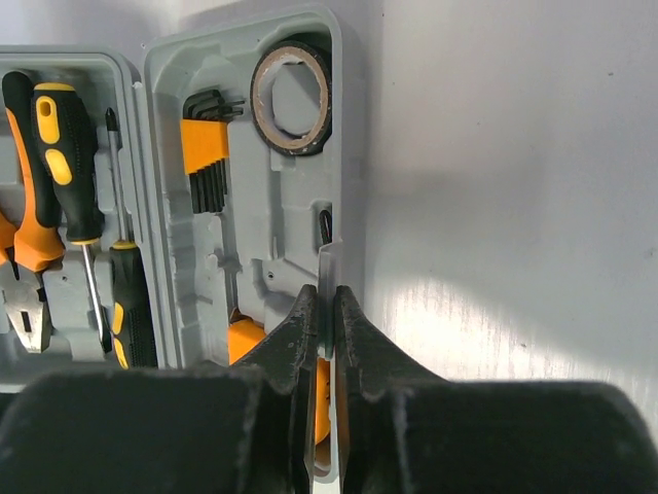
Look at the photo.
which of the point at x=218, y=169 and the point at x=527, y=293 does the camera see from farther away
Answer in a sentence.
The point at x=218, y=169 is the farther one.
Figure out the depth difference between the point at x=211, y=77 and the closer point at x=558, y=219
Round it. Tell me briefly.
By about 6 centimeters.
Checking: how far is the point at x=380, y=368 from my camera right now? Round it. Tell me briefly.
About 8 centimeters from the camera.
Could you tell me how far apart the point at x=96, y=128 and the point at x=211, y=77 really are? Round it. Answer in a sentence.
That's roughly 8 centimeters.
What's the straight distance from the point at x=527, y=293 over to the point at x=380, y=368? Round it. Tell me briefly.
Straight line: 8 centimeters.
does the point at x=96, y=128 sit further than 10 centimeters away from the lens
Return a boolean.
True
